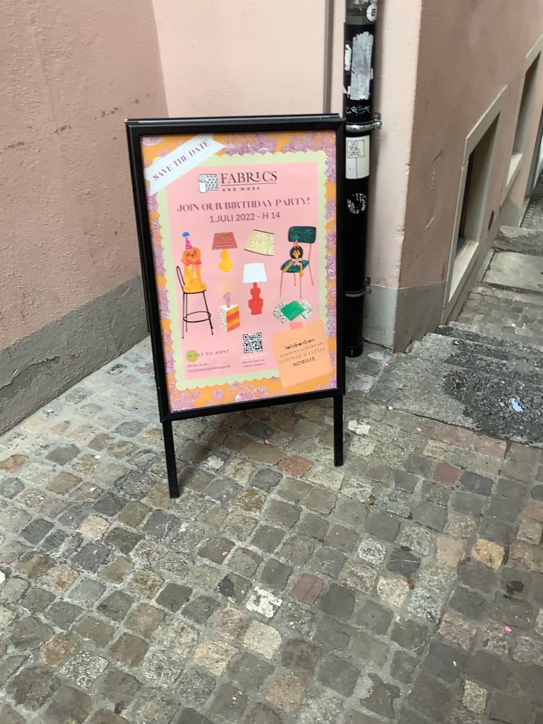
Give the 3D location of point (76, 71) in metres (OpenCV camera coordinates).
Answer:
(-0.67, -0.98, 2.09)

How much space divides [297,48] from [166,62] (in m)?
0.55

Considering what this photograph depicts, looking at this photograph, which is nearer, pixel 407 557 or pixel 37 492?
pixel 407 557

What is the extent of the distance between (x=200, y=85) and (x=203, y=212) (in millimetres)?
920

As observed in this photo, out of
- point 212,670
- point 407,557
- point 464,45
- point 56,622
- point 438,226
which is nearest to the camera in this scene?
point 212,670

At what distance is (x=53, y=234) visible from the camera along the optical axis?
2176mm

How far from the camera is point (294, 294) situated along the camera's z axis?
192cm

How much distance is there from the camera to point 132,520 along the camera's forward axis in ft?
6.22

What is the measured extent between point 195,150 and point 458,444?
1.41 m

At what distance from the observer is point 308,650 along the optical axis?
154 cm

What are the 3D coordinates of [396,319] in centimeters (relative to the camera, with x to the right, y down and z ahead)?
(59, -16, 281)

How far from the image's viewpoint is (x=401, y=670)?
4.93 ft

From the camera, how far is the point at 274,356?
77.5 inches

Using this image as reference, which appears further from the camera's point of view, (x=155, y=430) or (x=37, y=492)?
(x=155, y=430)

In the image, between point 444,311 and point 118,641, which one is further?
point 444,311

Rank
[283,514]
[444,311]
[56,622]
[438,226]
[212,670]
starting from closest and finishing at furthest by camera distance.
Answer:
[212,670] → [56,622] → [283,514] → [438,226] → [444,311]

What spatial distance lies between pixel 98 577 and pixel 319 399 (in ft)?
3.71

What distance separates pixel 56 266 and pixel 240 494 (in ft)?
3.53

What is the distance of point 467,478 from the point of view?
210 cm

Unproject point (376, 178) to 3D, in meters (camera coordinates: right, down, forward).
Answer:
(0.41, -0.69, 2.35)

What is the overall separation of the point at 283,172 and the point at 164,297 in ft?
1.70

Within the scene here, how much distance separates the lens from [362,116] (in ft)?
7.27

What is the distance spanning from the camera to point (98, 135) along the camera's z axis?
7.43ft
